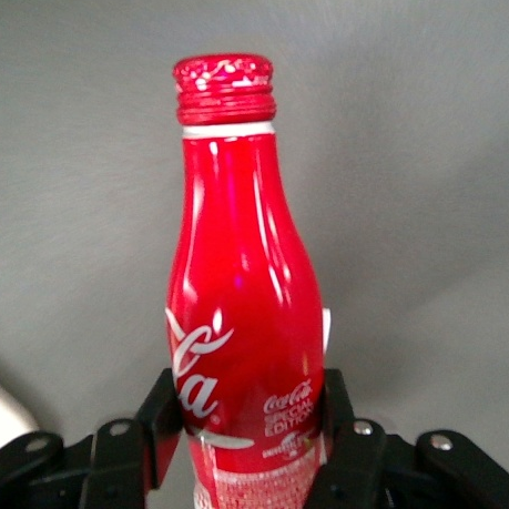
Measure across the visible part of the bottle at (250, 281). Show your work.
Physical size ≈ 4.4 cm
Opposite edges: (169, 284), (315, 279)
Size in pixels = sqrt((315 - 169)^2 + (284 - 279)^2) = 146 px
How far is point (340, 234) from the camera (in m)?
0.210
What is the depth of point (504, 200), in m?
0.204
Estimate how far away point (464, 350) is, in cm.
22.4
